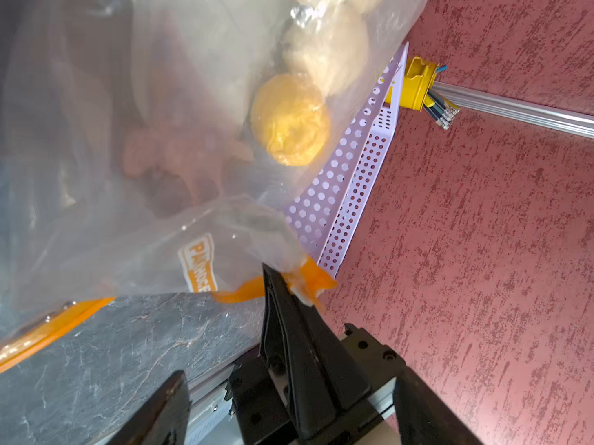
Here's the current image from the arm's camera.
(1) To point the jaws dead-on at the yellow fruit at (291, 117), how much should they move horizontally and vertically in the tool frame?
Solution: Go 1 millimeter left and 61 millimeters up.
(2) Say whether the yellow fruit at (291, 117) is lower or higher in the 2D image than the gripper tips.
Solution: The yellow fruit at (291, 117) is higher in the 2D image.
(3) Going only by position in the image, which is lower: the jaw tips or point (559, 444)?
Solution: In the image, point (559, 444) appears lower than the jaw tips.
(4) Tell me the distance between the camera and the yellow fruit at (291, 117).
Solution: 225 millimeters.
